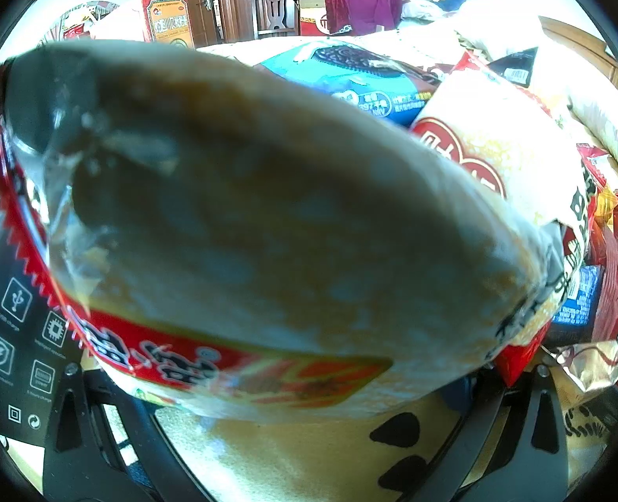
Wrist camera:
Prompt: Verify: point (435, 59) has smaller depth from the camera than point (380, 44).
Response: Yes.

Prompt: Verify: point (293, 37) has smaller depth from the camera than point (251, 61).
Response: No.

Prompt: Measure point (251, 61) to point (435, 59), straight line. Reply in plain English.
Response: The distance is about 51.9 centimetres.

